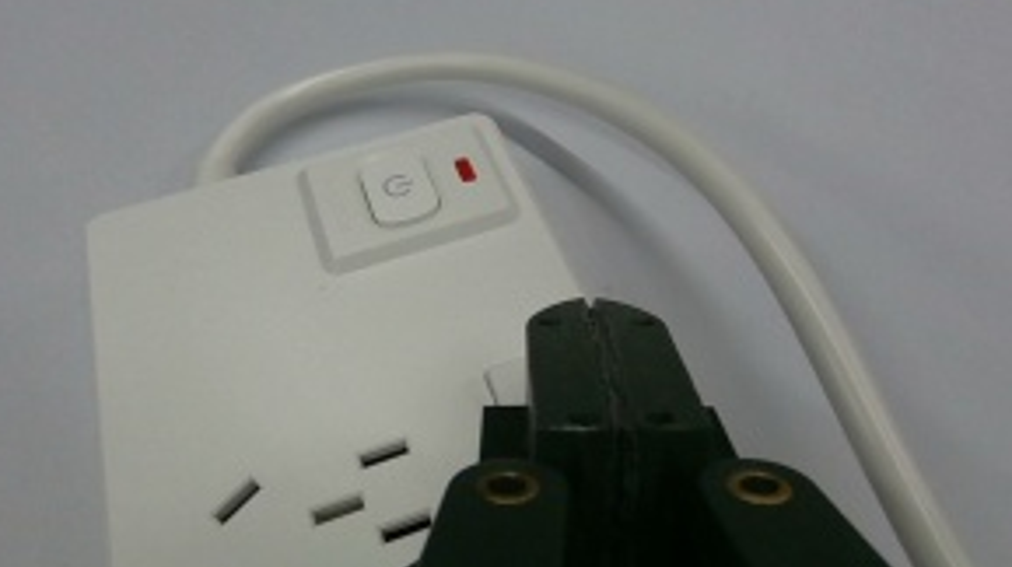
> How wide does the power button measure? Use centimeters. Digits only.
1.2
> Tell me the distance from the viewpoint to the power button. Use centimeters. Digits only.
14.8
